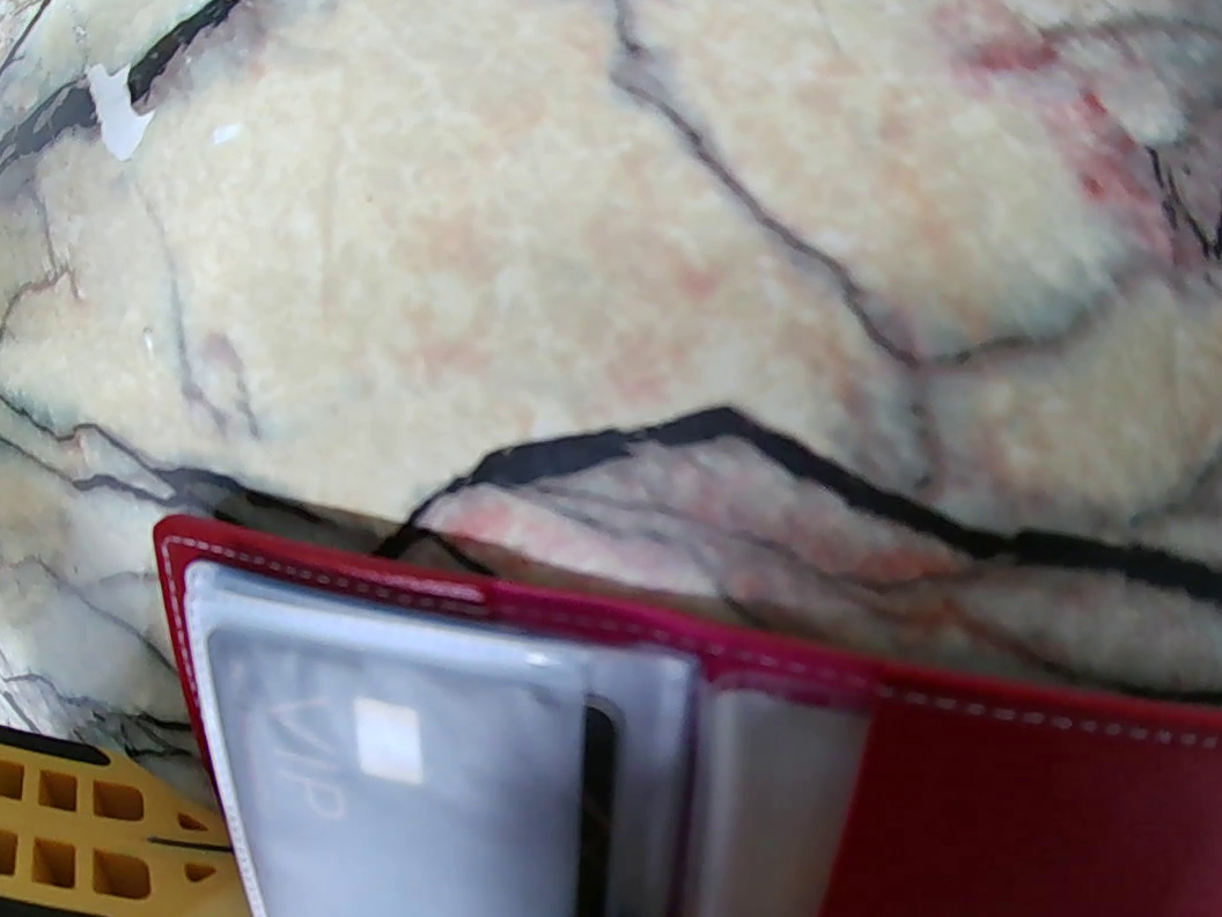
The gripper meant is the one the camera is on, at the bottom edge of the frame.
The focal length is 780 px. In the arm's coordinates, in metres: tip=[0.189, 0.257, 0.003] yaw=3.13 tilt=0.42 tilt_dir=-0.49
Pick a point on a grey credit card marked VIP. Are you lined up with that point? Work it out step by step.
Grey credit card marked VIP: at (403, 800)
Where the gripper would land: (627, 904)
Error right in the image ≈ -0.028 m
Error up in the image ≈ 0.014 m
Image right, in the arm's axes = (cos(yaw), sin(yaw)) = (cos(3.13), sin(3.13)) = (-1.000, 0.012)
Image up, in the arm's axes = (-sin(yaw), cos(yaw)) = (-0.012, -1.000)
Move = error right · image right + error up · image up = -0.028 · (-1.000, 0.012) + 0.014 · (-0.012, -1.000) = (0.028, -0.014) m
New position = tip + move = (0.189, 0.257) + (0.028, -0.014) = (0.217, 0.243) m
Distance to move = √(0.028² + (-0.014)²) = 0.031 m
Lined up (within 0.02 m)? 0.031 ≥ 0.02, so no
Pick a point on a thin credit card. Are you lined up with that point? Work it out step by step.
Thin credit card: at (595, 800)
Where the gripper would land: (627, 904)
Error right in the image ≈ -0.003 m
Error up in the image ≈ 0.020 m
Image right, in the arm's axes = (cos(yaw), sin(yaw)) = (cos(3.13), sin(3.13)) = (-1.000, 0.012)
Image up, in the arm's axes = (-sin(yaw), cos(yaw)) = (-0.012, -1.000)
Move = error right · image right + error up · image up = -0.003 · (-1.000, 0.012) + 0.020 · (-0.012, -1.000) = (0.003, -0.020) m
New position = tip + move = (0.189, 0.257) + (0.003, -0.020) = (0.192, 0.237) m
Distance to move = √(0.003² + (-0.020)²) = 0.02022 m
Lined up (within 0.02 m)? 0.02022 ≥ 0.02, so no
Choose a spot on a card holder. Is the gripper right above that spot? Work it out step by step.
Card holder: at (1042, 846)
Where the gripper would land: (627, 904)
Error right in the image ≈ 0.047 m
Error up in the image ≈ 0.020 m
Image right, in the arm's axes = (cos(yaw), sin(yaw)) = (cos(3.13), sin(3.13)) = (-1.000, 0.012)
Image up, in the arm's axes = (-sin(yaw), cos(yaw)) = (-0.012, -1.000)
Move = error right · image right + error up · image up = 0.047 · (-1.000, 0.012) + 0.020 · (-0.012, -1.000) = (-0.047, -0.019) m
New position = tip + move = (0.189, 0.257) + (-0.047, -0.019) = (0.142, 0.238) m
Distance to move = √((-0.047)² + (-0.019)²) = 0.051 m
Lined up (within 0.02 m)? 0.051 ≥ 0.02, so no
